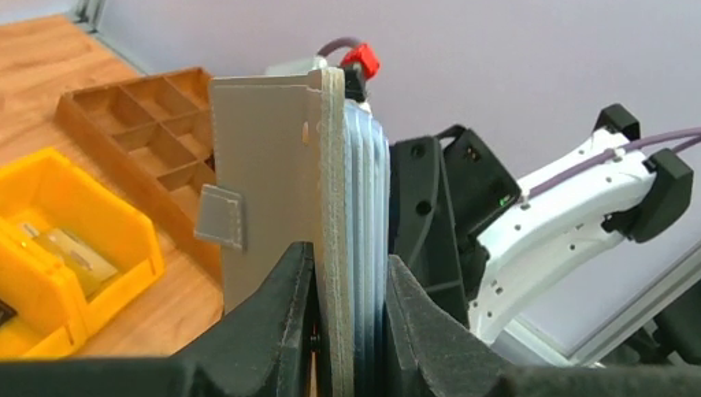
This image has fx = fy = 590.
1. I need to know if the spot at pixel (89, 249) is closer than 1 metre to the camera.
Yes.
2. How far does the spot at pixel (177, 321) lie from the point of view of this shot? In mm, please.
653
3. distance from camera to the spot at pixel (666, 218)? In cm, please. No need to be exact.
54
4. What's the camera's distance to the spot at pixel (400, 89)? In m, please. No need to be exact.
0.89
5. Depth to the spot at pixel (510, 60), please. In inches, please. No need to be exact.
32
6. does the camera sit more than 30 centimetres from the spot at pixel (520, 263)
Yes.
